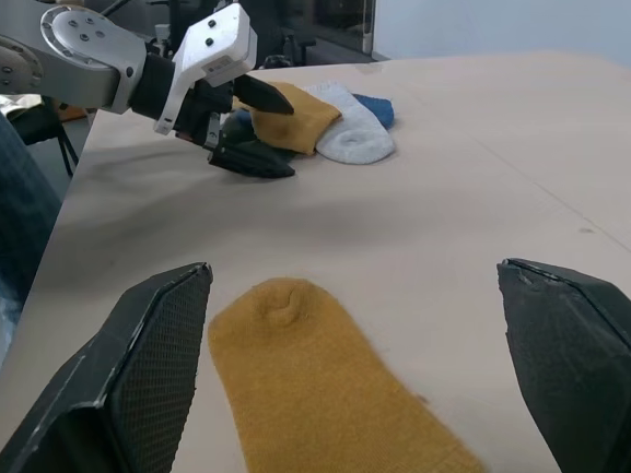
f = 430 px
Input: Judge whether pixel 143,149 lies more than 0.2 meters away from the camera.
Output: yes
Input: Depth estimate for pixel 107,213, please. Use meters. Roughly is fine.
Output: 0.32 meters
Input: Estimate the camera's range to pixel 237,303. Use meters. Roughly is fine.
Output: 0.22 meters
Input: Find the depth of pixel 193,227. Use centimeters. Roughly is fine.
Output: 31 centimeters
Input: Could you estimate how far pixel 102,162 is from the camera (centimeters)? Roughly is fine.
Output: 40 centimeters
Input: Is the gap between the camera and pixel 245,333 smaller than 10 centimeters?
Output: no
